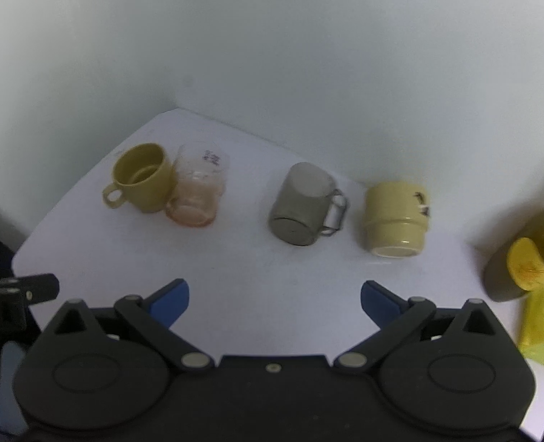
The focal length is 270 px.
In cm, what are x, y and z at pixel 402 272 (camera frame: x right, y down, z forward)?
(16.7, 6.5, 30.8)

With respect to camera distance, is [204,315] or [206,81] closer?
[204,315]

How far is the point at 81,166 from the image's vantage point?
0.675 m

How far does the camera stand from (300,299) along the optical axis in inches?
10.95

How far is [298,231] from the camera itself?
0.297 metres

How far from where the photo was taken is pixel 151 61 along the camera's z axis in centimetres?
37.9

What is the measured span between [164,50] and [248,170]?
25.4cm

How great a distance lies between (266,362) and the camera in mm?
57

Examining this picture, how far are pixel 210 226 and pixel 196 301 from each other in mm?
104

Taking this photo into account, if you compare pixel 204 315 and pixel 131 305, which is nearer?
pixel 131 305

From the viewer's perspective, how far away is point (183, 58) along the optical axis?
34.8 centimetres

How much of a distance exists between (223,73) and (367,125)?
0.213 m

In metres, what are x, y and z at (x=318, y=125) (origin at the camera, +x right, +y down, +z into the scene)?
(0.060, -0.125, 0.329)

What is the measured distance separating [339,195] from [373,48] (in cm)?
20.9

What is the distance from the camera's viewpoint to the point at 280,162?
0.417 m

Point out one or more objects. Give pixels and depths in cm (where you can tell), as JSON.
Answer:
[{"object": "pale yellow cup", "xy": [395, 219], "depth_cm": 27.7}, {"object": "grey translucent mug", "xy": [303, 205]}, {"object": "yellow packet", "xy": [540, 327]}, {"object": "olive mug", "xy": [143, 178]}, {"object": "yellow label", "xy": [519, 259]}, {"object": "clear pinkish glass", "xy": [197, 192]}]

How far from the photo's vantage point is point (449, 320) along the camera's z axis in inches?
2.89

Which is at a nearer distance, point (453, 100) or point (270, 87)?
point (453, 100)
